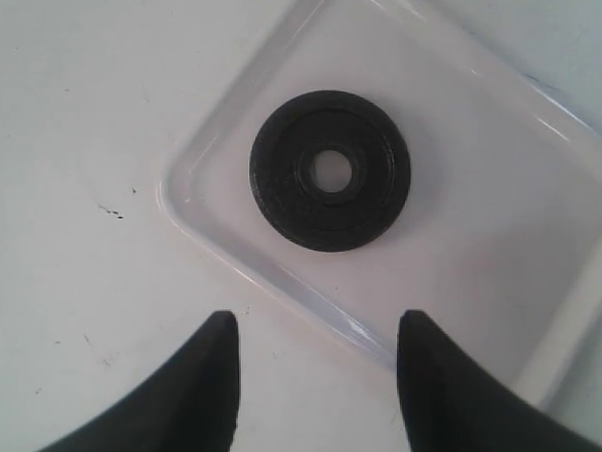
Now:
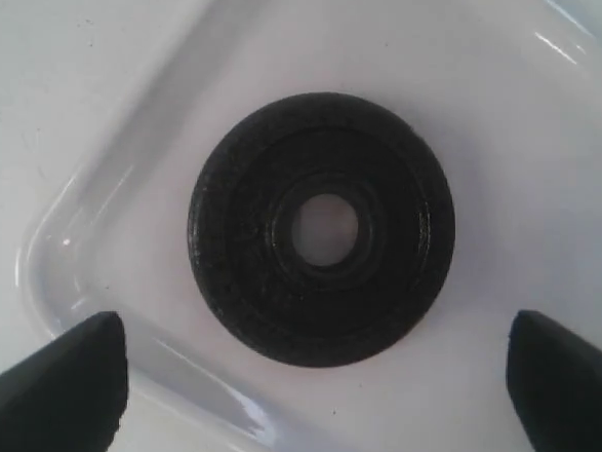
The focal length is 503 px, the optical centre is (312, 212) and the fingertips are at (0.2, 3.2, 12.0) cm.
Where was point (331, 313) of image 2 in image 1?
[333, 218]
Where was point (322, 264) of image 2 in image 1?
[330, 191]
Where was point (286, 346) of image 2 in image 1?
[305, 236]
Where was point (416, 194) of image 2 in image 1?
[386, 150]
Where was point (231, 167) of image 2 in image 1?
[274, 130]
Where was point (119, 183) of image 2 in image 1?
[215, 137]
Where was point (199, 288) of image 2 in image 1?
[254, 196]
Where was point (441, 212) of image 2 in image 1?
[400, 161]
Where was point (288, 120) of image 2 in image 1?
[308, 105]
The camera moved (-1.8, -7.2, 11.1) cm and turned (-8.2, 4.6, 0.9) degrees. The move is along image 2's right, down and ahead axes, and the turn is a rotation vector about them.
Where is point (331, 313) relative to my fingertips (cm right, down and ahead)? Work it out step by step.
Match in image 1: (333, 218)
Lens distortion: small
Corrected for the turn = (333, 218) rotated by (8.2, -4.6, -0.9) degrees = (292, 146)
Parallax in y = 146 - 313 = -167 px
Pixels from centre = 146 - 212 = -66 px
Depth = (focal length · move down - pixels from centre · move ahead) / parallax = (503 · (-7.2) - (-66) · 11.1) / (-167) = (-3621.6 - (-732.6)) / (-167) = -2889 / (-167) = 17.3 cm
Right of the camera = (x - centre x) · depth / focal length = (331 - 312) · 17.3 / 503 = 0.7 cm
Down from the camera = (y - centre y) · depth / focal length = (313 - 212) · 17.3 / 503 = 3.5 cm
From the fingertips = (right, down, depth) - fingertips = (0.7, 3.5, 17.3) - (0.2, 3.2, 12.0) = (0.5, 0.3, 5.3) cm
If I closed now, would that point be between the fingertips? no
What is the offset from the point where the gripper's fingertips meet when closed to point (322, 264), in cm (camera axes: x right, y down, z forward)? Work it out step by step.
Match in image 1: (330, 191)
Lens distortion: small
Corrected for the turn = (330, 191) rotated by (8.2, -4.6, -0.9) degrees = (289, 118)
Parallax in y = 118 - 264 = -146 px
Pixels from centre = 118 - 212 = -94 px
Depth = (focal length · move down - pixels from centre · move ahead) / parallax = (503 · (-7.2) - (-94) · 11.1) / (-146) = (-3621.6 - (-1043.4)) / (-146) = -2578.2 / (-146) = 17.7 cm
Right of the camera = (x - centre x) · depth / focal length = (322 - 312) · 17.7 / 503 = 0.4 cm
Down from the camera = (y - centre y) · depth / focal length = (264 - 212) · 17.7 / 503 = 1.8 cm
From the fingertips = (right, down, depth) - fingertips = (0.4, 1.8, 17.7) - (0.2, 3.2, 12.0) = (0.2, -1.4, 5.7) cm
If I closed now, would that point be between the fingertips? no
